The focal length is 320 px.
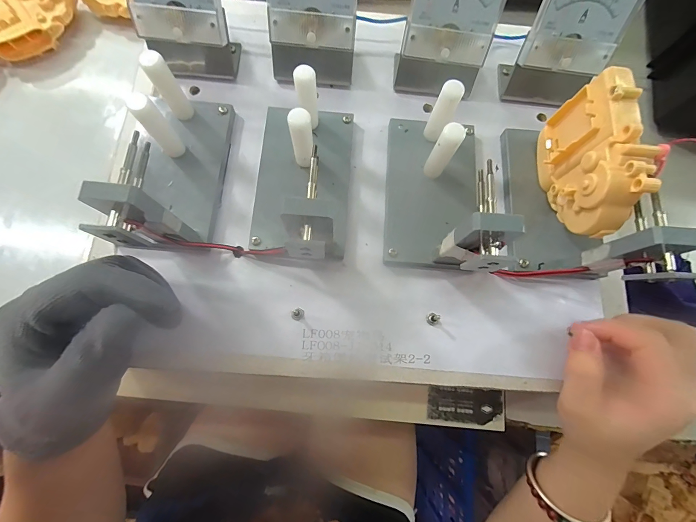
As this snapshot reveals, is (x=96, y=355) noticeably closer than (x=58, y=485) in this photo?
Yes

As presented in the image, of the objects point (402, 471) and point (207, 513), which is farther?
point (402, 471)

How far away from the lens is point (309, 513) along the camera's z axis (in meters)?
0.340

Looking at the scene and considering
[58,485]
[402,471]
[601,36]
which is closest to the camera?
[58,485]

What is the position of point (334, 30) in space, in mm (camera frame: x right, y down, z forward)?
(-10, -173, 240)

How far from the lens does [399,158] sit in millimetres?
257

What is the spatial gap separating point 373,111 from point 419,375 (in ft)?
0.706

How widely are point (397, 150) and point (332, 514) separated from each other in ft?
1.222

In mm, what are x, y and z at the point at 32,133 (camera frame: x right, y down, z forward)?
(-333, -135, 340)

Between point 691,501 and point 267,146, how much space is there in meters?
0.834

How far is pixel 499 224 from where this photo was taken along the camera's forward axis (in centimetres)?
16.3

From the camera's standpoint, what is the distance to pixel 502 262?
0.557ft

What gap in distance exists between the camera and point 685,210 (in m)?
0.409

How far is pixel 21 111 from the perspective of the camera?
1.095ft

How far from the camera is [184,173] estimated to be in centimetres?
24.4

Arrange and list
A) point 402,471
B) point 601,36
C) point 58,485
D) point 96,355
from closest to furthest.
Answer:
point 96,355 < point 58,485 < point 601,36 < point 402,471

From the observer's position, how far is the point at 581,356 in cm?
20.8

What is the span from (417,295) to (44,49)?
45.9 centimetres

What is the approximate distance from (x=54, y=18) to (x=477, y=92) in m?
0.428

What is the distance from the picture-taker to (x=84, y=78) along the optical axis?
351mm

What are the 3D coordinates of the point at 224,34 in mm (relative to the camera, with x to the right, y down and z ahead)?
(-92, -170, 241)

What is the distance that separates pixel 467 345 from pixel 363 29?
29.5cm

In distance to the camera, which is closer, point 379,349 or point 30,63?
point 379,349
